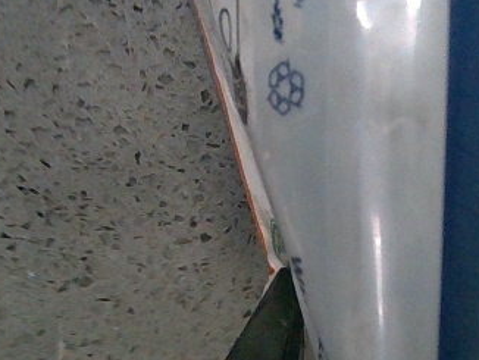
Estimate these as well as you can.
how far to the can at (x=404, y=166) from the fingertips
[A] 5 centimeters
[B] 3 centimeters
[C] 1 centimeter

A

